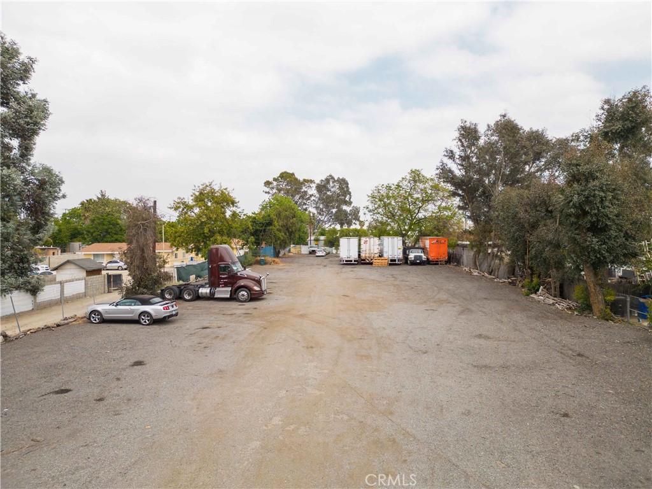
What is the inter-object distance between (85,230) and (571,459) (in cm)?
7833

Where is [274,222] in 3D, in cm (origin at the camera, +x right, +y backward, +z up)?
(-691, -5069, 296)

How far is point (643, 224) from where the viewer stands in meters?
14.1

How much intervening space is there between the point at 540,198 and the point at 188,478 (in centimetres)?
2106

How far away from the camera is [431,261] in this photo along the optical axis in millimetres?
44281

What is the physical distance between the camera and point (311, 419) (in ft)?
21.7

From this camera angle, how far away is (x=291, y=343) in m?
11.9

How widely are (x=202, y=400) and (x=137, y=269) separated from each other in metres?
14.2

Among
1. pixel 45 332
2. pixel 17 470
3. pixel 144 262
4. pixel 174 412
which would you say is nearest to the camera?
pixel 17 470

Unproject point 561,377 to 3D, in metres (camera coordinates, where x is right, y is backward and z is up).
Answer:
(5.48, -8.75, -3.09)

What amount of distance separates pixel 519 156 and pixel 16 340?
132 ft

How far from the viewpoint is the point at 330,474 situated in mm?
4965

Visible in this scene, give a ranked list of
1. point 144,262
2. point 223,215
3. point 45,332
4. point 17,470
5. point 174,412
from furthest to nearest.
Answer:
point 223,215 > point 144,262 > point 45,332 > point 174,412 > point 17,470

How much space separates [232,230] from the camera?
106 feet

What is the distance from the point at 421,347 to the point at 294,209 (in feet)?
173

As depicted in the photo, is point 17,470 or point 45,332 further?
point 45,332

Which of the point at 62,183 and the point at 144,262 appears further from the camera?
the point at 144,262

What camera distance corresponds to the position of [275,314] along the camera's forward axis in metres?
16.9

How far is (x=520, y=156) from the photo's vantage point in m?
37.3

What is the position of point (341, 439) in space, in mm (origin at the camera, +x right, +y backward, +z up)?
(245, -5898, -3062)

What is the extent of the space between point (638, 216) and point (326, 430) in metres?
14.8

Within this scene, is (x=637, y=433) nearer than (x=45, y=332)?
Yes

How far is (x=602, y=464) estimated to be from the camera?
5.30 meters
